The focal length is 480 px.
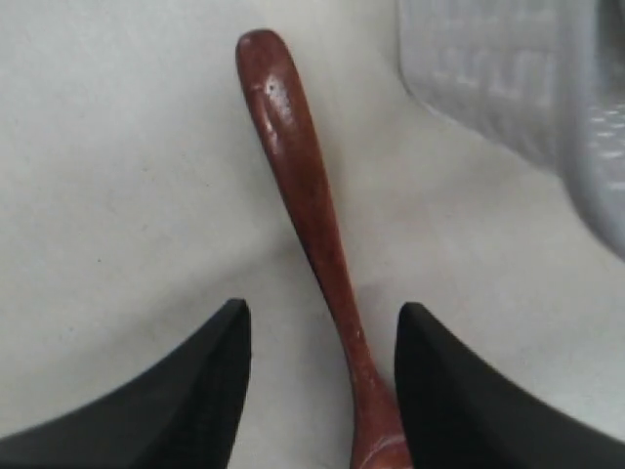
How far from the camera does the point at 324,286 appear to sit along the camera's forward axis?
14.1 centimetres

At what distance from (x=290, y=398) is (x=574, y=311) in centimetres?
9.8

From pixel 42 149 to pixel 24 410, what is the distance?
81 mm

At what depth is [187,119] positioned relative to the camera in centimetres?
13.1

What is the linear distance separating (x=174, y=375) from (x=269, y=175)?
0.07 meters

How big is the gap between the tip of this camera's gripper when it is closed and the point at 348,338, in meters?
0.03

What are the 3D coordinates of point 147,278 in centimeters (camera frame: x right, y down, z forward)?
(-4.8, 1.9, 14.1)

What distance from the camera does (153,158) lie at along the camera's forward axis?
0.436 feet

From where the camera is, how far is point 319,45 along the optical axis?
0.13 m

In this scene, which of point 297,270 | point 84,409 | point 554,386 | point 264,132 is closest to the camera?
point 84,409

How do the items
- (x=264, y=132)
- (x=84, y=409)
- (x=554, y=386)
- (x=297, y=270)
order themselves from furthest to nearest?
(x=554, y=386), (x=297, y=270), (x=264, y=132), (x=84, y=409)

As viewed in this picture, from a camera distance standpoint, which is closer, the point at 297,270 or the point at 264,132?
the point at 264,132

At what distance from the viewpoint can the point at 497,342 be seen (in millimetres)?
160

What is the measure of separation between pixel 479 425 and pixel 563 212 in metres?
0.10

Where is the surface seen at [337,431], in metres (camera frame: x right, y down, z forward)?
(0.009, 0.073, 0.163)

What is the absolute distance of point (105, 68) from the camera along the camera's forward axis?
12.6cm

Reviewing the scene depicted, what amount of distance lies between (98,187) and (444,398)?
0.10m

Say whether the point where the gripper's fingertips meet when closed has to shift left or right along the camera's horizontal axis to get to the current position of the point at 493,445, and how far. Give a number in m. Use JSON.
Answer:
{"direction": "right", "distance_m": 0.021}

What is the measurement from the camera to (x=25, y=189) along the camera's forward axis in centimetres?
13.1

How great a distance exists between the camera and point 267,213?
14.0cm

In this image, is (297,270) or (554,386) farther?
(554,386)

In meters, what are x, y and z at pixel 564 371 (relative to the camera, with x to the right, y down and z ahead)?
(0.087, 0.054, 0.167)

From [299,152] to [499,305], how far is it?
85mm

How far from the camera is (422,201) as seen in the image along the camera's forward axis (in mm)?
144

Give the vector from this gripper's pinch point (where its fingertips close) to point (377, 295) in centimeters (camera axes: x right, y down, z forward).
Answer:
(1.9, -0.9, 3.1)

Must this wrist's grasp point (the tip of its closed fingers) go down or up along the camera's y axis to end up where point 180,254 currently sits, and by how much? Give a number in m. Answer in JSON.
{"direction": "up", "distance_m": 0.022}

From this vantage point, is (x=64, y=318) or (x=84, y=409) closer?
(x=84, y=409)
